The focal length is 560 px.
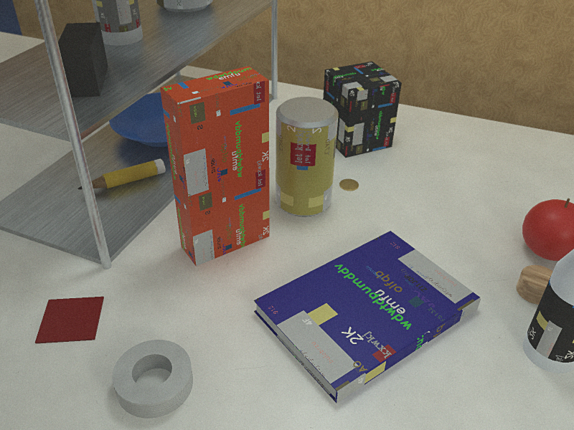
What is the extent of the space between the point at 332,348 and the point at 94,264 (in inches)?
10.42

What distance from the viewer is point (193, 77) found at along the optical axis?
91.9 cm

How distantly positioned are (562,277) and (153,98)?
59.8cm

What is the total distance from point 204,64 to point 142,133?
38.1 cm

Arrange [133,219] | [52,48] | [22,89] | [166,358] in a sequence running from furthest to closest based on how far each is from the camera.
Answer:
[133,219], [22,89], [166,358], [52,48]

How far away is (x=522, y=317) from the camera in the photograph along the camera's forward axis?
1.744 ft

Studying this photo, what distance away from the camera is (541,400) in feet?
1.51

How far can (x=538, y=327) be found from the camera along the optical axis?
1.553 feet

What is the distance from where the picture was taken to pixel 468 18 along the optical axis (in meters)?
0.88

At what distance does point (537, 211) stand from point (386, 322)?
0.684 ft

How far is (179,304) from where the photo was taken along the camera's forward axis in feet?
1.76

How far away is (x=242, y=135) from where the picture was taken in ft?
1.71

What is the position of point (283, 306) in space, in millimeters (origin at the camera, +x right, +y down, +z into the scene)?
(-4, 84, 516)

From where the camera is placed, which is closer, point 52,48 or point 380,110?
point 52,48

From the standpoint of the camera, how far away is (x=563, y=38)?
84.6cm

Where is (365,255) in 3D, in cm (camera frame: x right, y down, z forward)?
(8.0, 4.1, 57.3)

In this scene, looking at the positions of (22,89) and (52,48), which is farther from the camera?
(22,89)

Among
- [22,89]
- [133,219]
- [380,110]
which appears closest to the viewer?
[22,89]

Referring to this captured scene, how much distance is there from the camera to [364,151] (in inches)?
29.65

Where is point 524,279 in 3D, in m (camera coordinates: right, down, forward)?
(0.229, 0.062, 0.542)

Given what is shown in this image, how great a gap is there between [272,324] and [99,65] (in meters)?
0.30
